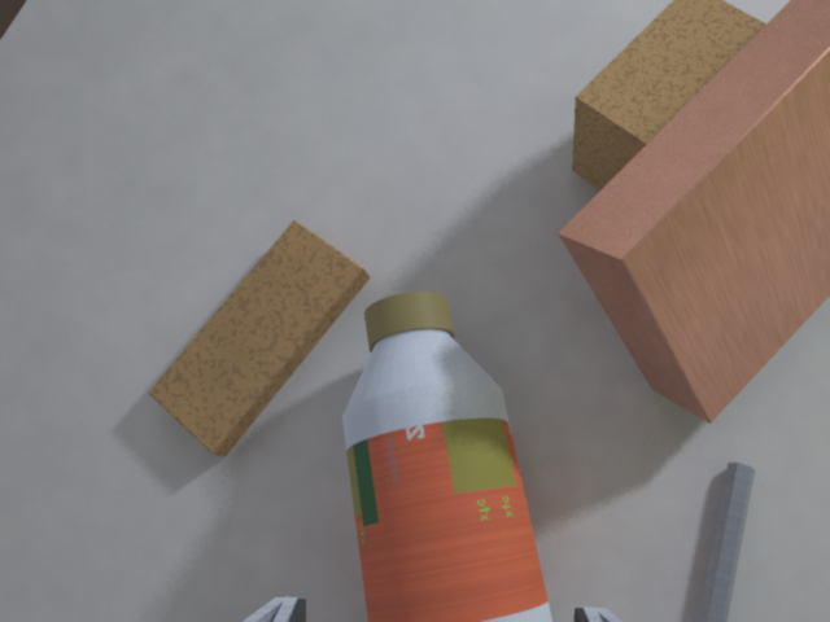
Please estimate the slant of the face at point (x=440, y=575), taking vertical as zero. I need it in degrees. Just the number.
86
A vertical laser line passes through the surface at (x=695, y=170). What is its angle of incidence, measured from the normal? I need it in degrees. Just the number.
33
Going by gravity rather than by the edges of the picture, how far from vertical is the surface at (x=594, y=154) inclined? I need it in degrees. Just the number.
0
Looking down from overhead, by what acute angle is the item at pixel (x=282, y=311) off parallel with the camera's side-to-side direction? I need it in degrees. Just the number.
51
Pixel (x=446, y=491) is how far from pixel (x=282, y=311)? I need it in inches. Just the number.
4.3
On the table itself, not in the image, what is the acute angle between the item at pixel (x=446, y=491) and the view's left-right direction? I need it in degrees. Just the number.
80
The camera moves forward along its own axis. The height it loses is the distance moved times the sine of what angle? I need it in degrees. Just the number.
68
